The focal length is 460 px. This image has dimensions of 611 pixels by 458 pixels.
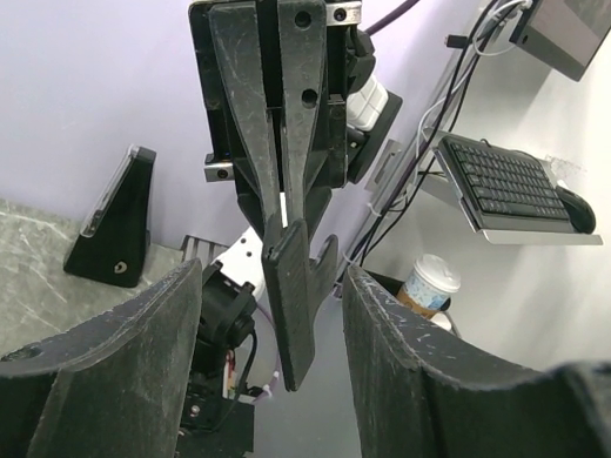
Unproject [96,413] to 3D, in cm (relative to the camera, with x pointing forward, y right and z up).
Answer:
(7.0, -3.2, -2.8)

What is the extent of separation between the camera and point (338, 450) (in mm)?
592

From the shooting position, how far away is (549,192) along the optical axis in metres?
0.803

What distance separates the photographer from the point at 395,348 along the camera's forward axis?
3.28 inches

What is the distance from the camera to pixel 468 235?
1025mm

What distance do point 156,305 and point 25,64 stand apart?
717 millimetres

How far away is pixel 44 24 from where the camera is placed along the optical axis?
0.630m

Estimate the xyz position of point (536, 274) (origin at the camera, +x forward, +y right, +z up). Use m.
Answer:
(1.105, 0.547, -0.107)

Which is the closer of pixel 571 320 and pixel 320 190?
pixel 320 190

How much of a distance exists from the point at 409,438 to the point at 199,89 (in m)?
0.705

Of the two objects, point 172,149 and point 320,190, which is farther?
point 172,149

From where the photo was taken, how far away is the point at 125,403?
8.2cm

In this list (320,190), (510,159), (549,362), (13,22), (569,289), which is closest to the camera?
(320,190)

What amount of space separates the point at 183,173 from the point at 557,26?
23.20 inches

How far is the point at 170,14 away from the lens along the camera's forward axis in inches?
25.37

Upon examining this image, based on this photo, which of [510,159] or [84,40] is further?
[510,159]

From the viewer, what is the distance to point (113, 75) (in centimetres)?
67.8

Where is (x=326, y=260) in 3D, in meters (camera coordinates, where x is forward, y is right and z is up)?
(0.197, 0.009, -0.013)

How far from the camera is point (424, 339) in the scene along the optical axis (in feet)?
0.288

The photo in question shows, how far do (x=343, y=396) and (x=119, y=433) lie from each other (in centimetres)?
63.7

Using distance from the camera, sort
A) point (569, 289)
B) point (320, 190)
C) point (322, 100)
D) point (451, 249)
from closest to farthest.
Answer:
point (322, 100), point (320, 190), point (451, 249), point (569, 289)

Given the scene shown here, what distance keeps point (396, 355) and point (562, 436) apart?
0.141 ft

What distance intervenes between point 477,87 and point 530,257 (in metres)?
0.450
